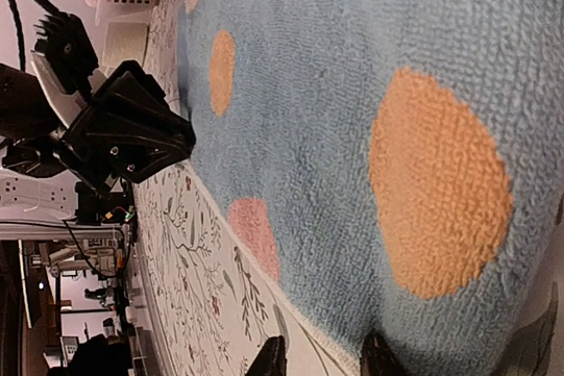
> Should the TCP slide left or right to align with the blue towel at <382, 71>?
Relative to my fingers, the blue towel at <382, 71> is on my right.
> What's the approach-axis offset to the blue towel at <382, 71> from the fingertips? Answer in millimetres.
The along-axis distance from the fingertips to the blue towel at <382, 71> works out to 27 millimetres.
